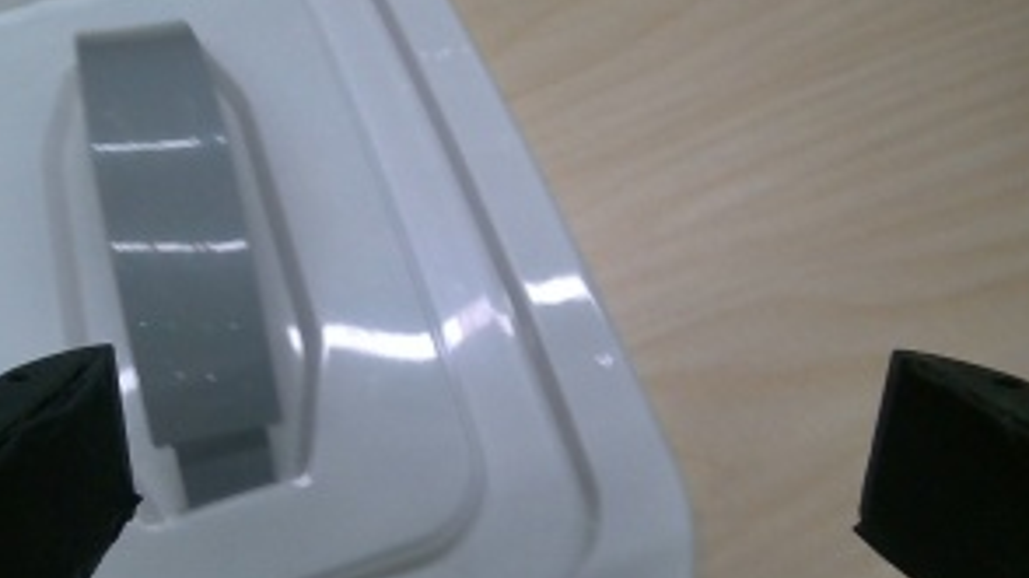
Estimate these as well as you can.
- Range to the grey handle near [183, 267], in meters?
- 0.134 m.
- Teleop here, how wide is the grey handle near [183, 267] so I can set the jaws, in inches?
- 0.9 in.
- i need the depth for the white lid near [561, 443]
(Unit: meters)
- 0.154 m.
